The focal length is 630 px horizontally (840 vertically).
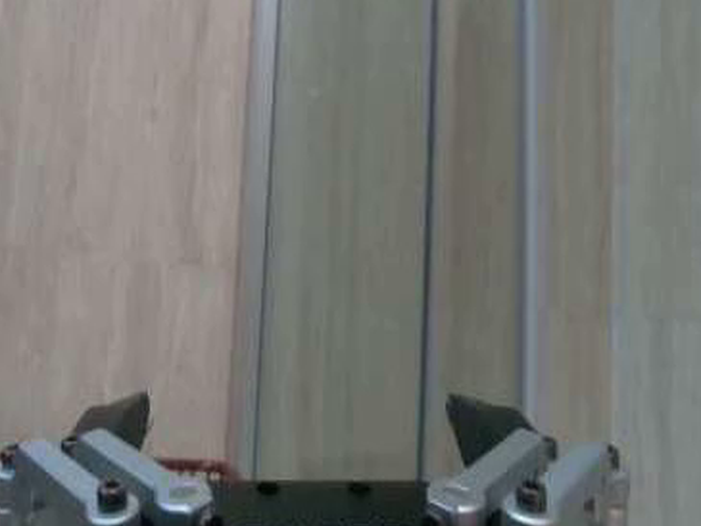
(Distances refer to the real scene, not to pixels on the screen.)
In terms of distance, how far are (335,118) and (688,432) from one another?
0.880m

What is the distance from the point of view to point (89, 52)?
2.656ft

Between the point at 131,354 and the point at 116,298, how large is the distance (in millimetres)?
61

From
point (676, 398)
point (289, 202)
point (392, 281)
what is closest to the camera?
point (392, 281)

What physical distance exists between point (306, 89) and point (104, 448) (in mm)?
738

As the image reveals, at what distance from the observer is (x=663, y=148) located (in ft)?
4.420

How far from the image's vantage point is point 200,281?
89.3cm

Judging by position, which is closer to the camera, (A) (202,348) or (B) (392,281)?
(B) (392,281)

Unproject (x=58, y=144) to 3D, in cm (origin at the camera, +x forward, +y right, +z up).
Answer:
(78.5, -38.7, 11.7)

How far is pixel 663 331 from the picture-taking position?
1.318 m

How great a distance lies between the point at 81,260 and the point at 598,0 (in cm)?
117.9

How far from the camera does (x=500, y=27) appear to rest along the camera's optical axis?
2.003 feet

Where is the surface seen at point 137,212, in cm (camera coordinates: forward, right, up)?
(84.2, -29.6, 5.3)

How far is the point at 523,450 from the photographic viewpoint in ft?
0.562

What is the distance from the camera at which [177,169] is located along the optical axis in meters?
0.876

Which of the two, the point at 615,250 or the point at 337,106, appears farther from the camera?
the point at 615,250

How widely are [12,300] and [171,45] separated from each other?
34.5cm

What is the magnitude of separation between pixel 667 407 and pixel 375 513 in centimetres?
130.5

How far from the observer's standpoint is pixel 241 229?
0.918 m

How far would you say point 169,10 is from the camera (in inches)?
34.40

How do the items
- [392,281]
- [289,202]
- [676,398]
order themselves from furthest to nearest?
[676,398]
[289,202]
[392,281]

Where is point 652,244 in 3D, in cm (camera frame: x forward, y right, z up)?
(134.8, 59.8, 3.1)

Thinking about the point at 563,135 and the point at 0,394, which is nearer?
the point at 0,394
